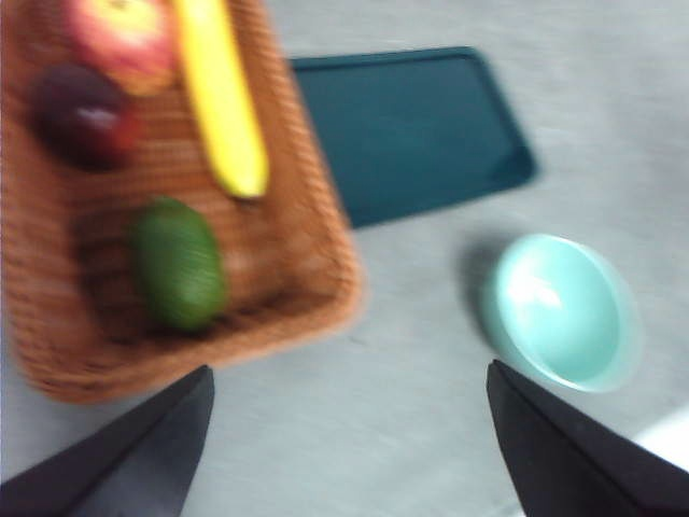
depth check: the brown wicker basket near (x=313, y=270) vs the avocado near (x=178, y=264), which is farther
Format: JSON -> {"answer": "brown wicker basket"}
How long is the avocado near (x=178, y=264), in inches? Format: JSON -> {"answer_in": 3.4}
